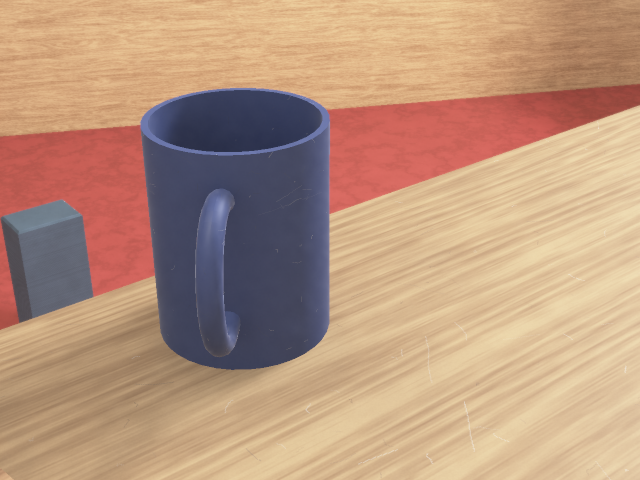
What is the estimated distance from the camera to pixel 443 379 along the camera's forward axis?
1.263ft

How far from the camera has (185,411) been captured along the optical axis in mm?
367

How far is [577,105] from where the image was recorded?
2.912 meters

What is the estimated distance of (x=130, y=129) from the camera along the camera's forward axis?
274.2 centimetres

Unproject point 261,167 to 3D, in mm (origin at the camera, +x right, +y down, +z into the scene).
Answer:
(-22, -27, 350)

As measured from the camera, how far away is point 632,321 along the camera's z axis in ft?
1.388

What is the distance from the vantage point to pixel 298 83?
111.23 inches

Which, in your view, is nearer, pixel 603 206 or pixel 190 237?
pixel 190 237

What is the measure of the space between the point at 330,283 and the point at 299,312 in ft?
0.216

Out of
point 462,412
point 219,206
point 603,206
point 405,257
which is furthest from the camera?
point 603,206

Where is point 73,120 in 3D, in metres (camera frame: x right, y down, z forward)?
(-0.716, -0.347, 2.722)

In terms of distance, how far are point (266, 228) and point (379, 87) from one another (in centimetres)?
257.8

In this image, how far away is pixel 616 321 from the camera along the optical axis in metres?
0.423

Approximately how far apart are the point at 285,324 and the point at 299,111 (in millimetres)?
92

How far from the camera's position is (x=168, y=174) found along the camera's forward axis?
359mm

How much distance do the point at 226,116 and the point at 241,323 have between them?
0.314 ft

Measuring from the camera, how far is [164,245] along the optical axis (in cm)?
37.9

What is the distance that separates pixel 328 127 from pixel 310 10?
243.7 cm

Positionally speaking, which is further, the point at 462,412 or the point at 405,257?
the point at 405,257

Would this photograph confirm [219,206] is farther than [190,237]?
No

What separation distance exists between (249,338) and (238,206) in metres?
0.060

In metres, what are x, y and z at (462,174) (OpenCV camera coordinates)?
(0.086, -0.040, 0.567)

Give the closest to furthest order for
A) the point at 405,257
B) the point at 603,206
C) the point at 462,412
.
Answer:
the point at 462,412
the point at 405,257
the point at 603,206
